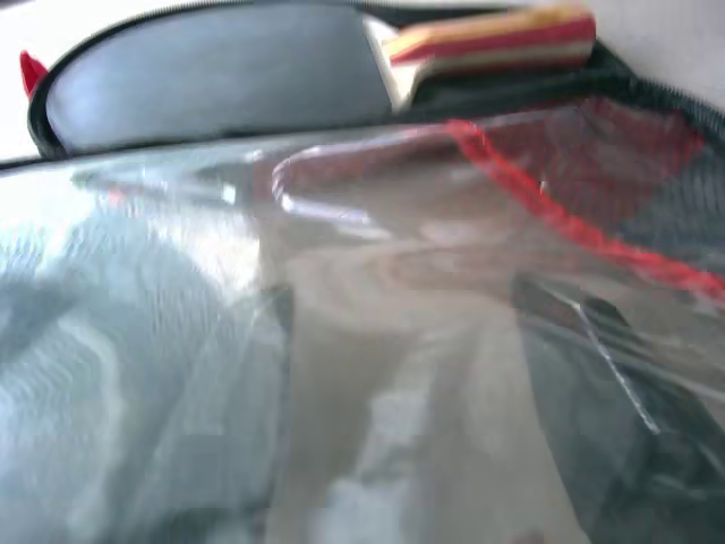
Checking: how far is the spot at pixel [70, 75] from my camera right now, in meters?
About 0.214 meters.
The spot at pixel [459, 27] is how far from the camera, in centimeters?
About 20.4 centimeters.
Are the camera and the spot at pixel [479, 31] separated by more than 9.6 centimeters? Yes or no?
Yes.
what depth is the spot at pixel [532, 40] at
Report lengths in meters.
About 0.204 meters.
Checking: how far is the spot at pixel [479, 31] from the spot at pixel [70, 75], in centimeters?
About 19.8 centimeters.
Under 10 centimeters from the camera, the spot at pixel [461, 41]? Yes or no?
No.
